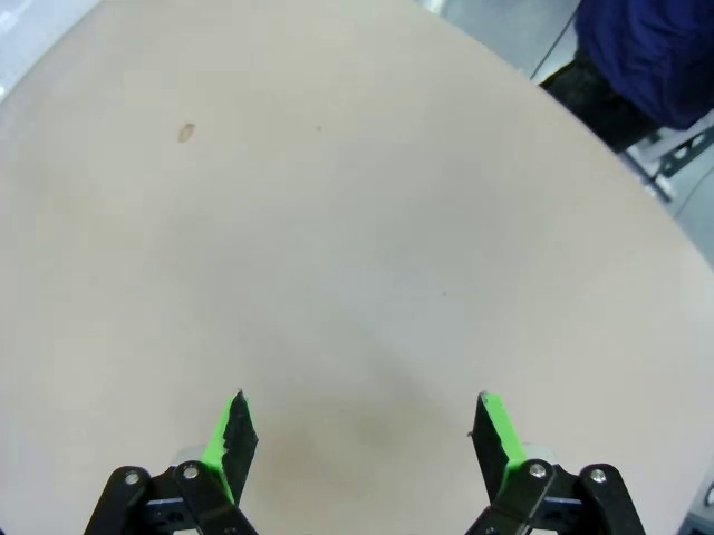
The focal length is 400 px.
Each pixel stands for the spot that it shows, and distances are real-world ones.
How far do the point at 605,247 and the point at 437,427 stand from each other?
0.202 meters

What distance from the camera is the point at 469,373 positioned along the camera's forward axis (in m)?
0.259

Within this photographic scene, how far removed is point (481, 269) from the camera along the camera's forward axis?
0.896 feet

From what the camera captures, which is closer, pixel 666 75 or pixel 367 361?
pixel 367 361

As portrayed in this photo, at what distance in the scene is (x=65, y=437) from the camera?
0.694ft

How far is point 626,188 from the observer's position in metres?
0.309

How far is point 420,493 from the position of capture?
240mm

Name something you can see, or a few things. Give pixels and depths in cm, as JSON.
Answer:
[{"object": "navy sleeve", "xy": [658, 57], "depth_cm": 40.1}]

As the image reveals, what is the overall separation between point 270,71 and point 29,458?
34.6 centimetres

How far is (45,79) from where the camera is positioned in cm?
25.4

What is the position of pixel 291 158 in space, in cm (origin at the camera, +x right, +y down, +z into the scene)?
(-4.6, -8.5, 26.9)

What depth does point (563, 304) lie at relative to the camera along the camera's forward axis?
278 millimetres

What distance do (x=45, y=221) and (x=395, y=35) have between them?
0.320m

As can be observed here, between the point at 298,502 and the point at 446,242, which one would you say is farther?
the point at 446,242

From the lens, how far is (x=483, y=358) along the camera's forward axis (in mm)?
262

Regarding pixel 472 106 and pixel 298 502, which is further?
pixel 472 106

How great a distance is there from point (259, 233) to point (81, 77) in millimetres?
227

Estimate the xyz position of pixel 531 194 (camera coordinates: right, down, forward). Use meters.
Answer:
(0.135, -0.068, 0.291)
